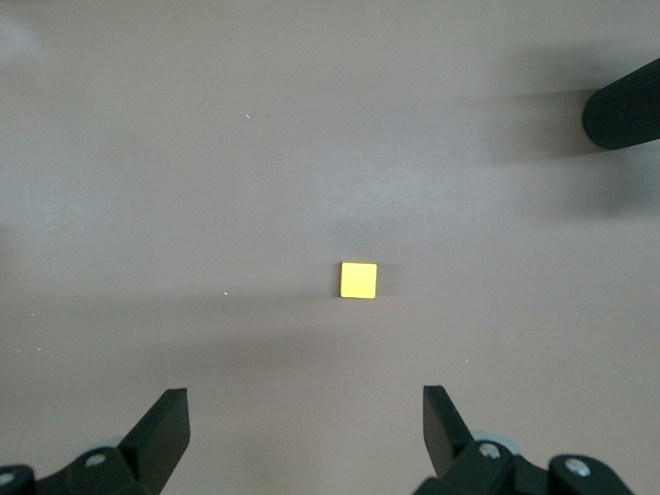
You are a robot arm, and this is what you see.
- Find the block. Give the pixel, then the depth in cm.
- <360, 279>, 57.1 centimetres
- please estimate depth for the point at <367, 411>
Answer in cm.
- 62.3 centimetres.
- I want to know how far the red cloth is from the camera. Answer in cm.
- There isn't a red cloth in this view.
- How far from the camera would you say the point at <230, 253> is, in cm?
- 61.6 centimetres.
